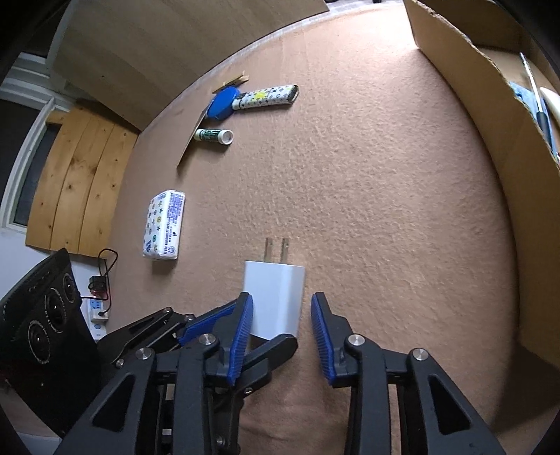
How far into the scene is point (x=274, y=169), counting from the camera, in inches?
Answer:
6.6
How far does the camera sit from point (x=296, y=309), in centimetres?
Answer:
12.9
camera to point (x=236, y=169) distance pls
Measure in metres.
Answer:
0.193
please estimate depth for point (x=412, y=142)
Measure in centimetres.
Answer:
11.2
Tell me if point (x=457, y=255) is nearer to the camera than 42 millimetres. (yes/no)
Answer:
No
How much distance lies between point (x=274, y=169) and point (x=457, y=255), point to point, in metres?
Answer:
0.145
